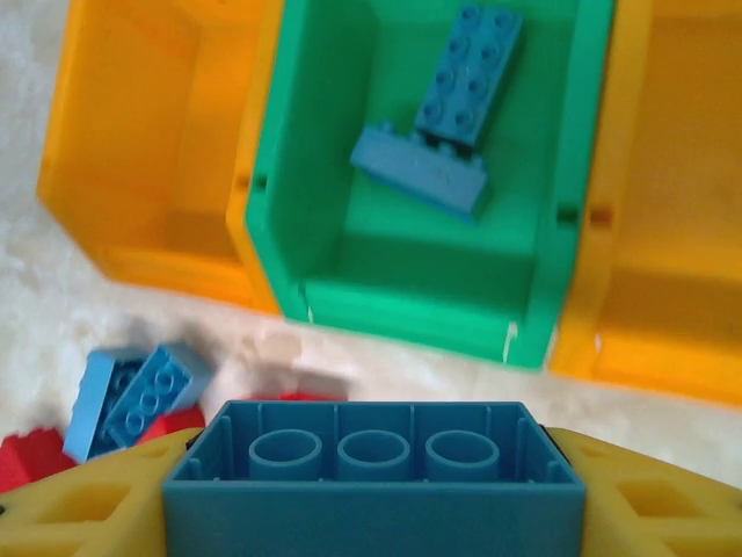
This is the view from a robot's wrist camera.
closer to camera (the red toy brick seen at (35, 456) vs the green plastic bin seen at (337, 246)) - the green plastic bin
